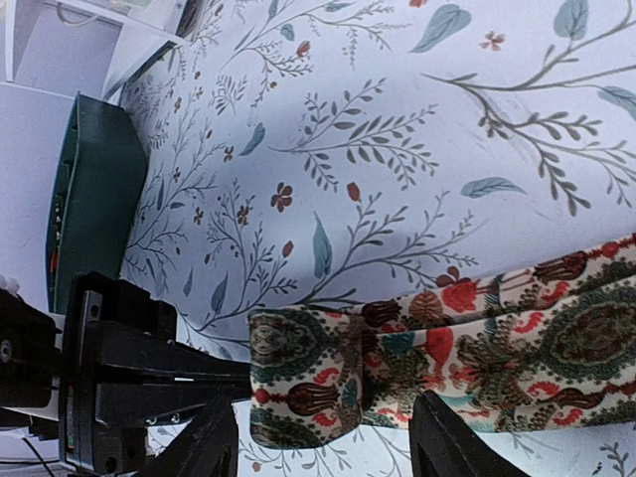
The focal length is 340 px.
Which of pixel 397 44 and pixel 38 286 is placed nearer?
pixel 397 44

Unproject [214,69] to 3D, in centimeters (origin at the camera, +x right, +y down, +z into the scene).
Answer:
(-9.1, -14.3, 25.7)

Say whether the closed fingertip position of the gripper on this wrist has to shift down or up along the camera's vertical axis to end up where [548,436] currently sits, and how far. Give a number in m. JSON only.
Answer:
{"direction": "down", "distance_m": 0.020}

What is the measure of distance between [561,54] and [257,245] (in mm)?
181

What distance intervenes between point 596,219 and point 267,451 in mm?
209

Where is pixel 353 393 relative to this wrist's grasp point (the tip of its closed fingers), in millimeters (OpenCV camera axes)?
(11, 5, 21)

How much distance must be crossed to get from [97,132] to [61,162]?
8.05 inches

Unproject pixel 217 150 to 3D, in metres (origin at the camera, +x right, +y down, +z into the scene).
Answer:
(-0.075, -0.063, 0.236)

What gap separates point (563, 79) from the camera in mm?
94

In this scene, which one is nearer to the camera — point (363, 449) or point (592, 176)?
point (592, 176)

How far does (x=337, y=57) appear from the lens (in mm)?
167

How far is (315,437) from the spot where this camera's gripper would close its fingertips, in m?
0.015

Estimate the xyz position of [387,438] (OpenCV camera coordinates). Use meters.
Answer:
(0.030, 0.090, 0.131)

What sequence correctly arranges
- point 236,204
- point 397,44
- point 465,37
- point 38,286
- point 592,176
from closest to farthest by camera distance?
point 592,176 < point 465,37 < point 397,44 < point 236,204 < point 38,286

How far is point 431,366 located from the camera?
113 mm

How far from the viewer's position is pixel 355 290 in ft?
0.491

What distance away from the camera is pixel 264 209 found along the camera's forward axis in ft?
0.638

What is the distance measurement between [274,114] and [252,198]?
0.173 feet

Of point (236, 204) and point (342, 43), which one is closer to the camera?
point (342, 43)

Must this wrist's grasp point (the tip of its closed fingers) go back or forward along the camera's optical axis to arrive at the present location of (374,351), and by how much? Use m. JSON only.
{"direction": "forward", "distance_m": 0.039}

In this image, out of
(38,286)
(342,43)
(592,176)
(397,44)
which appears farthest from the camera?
(38,286)

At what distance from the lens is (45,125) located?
50.2 cm

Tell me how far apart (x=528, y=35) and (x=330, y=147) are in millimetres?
107

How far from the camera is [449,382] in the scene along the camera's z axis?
0.107 m

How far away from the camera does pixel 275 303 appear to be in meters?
0.183

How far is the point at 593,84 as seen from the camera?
0.086m

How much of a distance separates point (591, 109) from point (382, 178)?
0.092m
